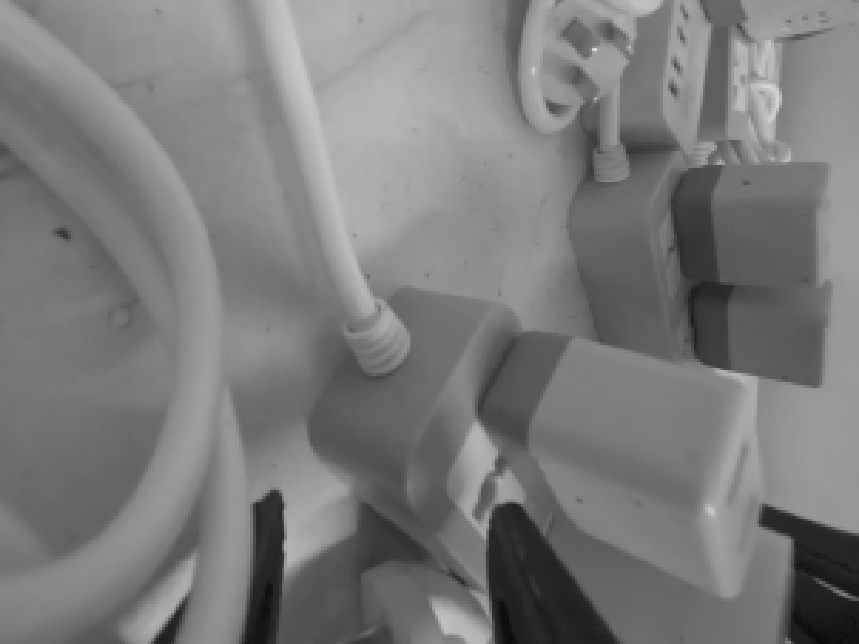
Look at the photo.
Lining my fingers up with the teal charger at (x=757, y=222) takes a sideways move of 13 centimetres to the right.
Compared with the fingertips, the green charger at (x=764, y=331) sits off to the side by 16 centimetres to the right.
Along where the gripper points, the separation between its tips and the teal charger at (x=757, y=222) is 10 centimetres.
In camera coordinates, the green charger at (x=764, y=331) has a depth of 20 centimetres.
